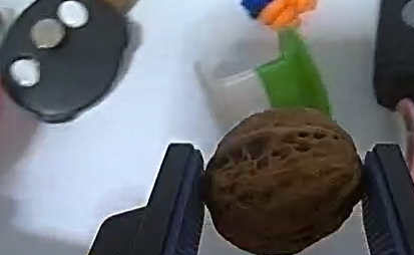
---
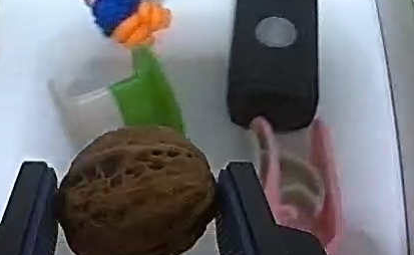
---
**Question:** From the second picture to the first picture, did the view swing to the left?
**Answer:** yes

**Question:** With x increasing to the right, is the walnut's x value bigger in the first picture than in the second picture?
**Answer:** yes

